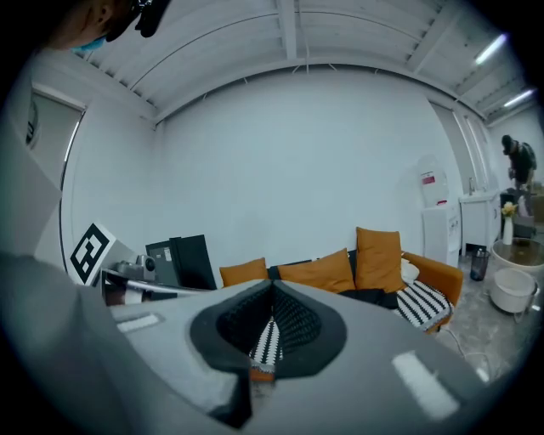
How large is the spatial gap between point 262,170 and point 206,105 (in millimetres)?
1226

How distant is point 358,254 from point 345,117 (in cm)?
126.0

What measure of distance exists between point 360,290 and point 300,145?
119.7 cm

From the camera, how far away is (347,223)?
0.98 m

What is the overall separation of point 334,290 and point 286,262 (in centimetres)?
43.2

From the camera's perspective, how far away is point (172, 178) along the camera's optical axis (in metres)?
1.22

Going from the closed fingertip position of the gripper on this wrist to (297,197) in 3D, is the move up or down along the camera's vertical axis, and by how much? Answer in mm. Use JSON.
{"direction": "up", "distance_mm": 216}

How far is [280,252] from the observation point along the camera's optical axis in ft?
3.46

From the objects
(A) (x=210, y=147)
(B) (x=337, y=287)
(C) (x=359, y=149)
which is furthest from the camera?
(A) (x=210, y=147)

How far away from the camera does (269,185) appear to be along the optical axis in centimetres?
106.8

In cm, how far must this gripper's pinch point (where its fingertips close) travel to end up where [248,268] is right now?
96.2

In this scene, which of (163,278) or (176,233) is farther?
(176,233)

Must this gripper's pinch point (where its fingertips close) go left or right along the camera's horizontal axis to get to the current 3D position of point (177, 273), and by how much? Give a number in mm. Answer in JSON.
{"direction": "left", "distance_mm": 699}

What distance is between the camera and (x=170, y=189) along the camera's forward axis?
4.029 feet

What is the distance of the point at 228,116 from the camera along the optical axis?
3.720 feet

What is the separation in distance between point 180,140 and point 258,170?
3.733 ft

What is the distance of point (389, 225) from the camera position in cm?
91.5

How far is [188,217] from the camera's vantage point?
3.893 feet

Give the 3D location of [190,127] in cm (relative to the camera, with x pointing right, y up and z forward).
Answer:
(-100.4, 109.4, 120.5)

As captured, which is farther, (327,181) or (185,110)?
(185,110)

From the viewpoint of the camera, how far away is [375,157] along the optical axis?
3.058 ft

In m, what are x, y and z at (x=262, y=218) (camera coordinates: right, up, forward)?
(-0.098, -0.012, 1.076)

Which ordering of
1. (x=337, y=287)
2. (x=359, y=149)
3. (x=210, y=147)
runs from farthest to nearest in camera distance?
(x=210, y=147) > (x=359, y=149) > (x=337, y=287)

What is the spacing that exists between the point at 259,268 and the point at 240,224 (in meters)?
0.41

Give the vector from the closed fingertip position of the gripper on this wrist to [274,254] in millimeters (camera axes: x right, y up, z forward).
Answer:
(16, -261, 953)

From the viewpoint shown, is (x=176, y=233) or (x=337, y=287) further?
(x=176, y=233)

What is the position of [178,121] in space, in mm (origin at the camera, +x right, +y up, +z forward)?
(-1281, 1278, 1242)
